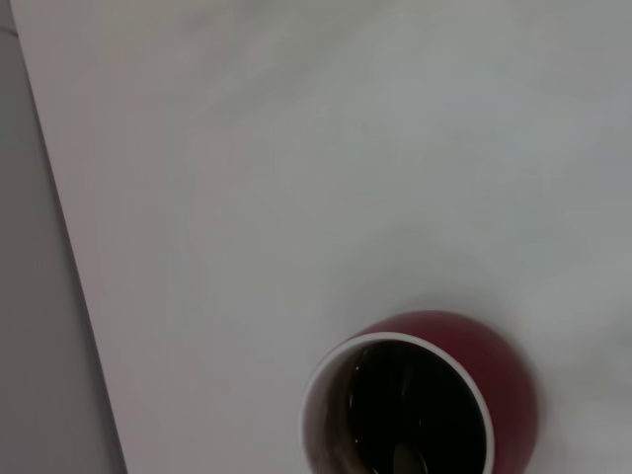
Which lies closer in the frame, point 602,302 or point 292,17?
point 602,302

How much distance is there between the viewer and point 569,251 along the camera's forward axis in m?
0.283

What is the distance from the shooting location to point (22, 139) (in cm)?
47.3

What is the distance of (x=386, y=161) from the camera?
0.331 metres

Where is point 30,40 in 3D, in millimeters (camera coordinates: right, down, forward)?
(-222, -158, 484)

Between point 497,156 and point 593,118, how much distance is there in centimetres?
4.6

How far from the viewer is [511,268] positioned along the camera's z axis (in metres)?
0.295

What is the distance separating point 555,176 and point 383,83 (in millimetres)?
106

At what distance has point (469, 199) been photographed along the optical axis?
30.7cm

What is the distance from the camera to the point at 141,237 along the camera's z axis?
0.412 metres

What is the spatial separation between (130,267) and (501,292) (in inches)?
9.73

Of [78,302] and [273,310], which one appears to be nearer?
[273,310]

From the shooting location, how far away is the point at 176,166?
0.402 m

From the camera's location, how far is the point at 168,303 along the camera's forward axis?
396mm

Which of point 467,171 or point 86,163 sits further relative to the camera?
point 86,163

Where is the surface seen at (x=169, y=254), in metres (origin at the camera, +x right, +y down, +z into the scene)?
(-0.093, 0.010, 0.399)

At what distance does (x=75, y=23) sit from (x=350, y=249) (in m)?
0.289

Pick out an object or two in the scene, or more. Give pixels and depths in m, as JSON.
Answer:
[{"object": "red cup", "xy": [494, 375], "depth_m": 0.286}]
